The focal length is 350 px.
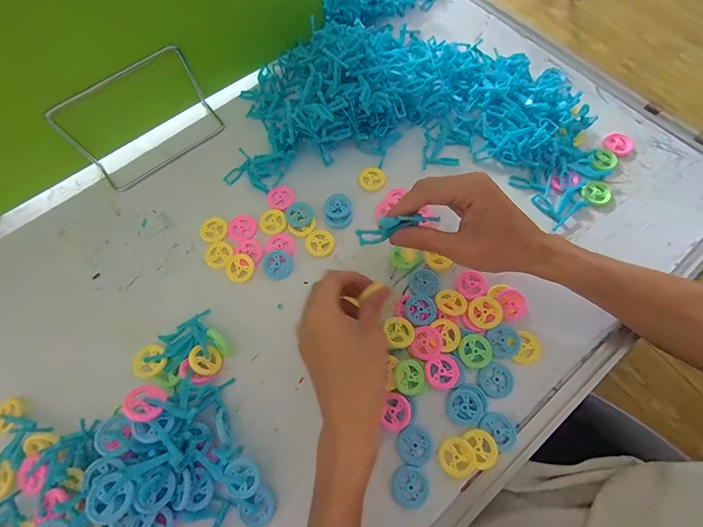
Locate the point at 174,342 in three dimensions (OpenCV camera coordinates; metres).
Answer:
(-0.166, 0.074, 0.324)

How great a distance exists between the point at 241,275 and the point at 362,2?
0.373m

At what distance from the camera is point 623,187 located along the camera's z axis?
0.393 metres

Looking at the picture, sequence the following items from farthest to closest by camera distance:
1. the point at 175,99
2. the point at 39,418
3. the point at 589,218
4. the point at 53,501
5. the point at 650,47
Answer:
the point at 650,47, the point at 175,99, the point at 589,218, the point at 39,418, the point at 53,501

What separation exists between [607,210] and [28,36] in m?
0.660

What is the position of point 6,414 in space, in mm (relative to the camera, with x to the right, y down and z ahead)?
(-308, 135, 306)

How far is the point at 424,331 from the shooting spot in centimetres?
32.8

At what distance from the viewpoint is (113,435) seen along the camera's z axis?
0.272 metres

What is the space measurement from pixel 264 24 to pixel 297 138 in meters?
0.177

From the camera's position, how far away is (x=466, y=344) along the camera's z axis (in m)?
0.329

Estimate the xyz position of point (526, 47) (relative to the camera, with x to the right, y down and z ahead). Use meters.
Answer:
(0.232, -0.288, 0.471)

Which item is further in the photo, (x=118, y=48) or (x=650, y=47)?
(x=650, y=47)

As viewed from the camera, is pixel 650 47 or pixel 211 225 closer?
pixel 211 225

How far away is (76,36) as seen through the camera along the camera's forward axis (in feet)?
1.297

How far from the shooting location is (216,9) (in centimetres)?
42.3

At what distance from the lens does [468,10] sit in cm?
49.6

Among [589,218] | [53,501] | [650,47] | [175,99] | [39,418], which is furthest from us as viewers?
[650,47]

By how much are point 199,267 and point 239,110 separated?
0.679ft

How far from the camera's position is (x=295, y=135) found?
1.259 feet

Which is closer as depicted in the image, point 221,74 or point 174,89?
point 174,89

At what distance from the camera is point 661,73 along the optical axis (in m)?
1.058

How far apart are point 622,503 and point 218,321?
0.403 meters

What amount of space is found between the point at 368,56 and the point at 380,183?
0.442 ft
